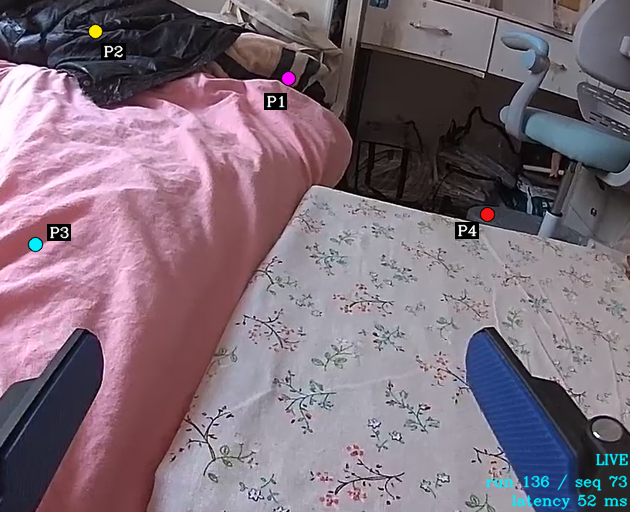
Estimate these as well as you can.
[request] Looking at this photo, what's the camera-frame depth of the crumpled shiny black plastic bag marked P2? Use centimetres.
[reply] 78.9
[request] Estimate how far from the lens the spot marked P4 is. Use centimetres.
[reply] 130.6
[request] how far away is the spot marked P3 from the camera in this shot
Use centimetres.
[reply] 30.4
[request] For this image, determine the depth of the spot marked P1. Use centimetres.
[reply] 90.7
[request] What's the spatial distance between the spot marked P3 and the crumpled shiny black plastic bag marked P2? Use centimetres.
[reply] 71.4
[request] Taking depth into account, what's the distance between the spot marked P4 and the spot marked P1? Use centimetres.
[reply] 75.1
